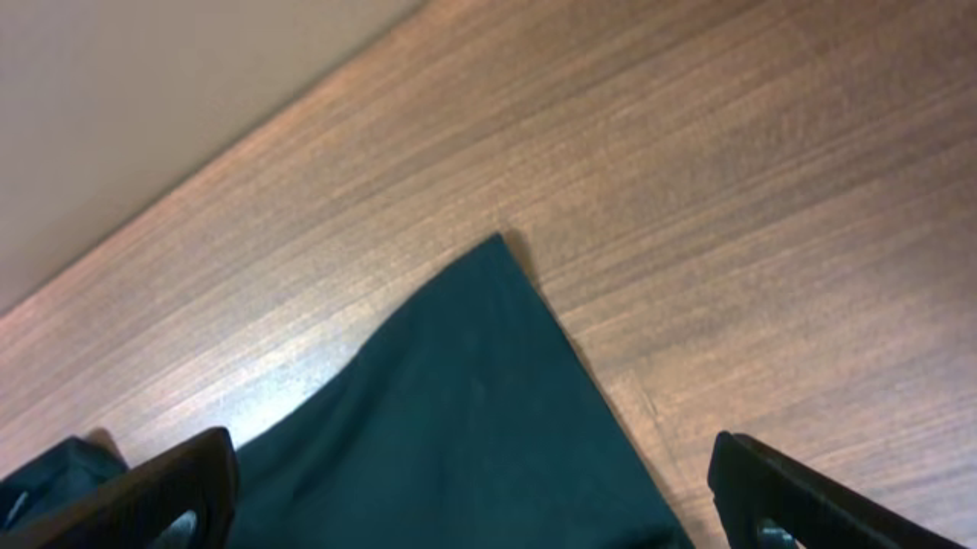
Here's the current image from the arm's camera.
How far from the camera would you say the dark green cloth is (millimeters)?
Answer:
309
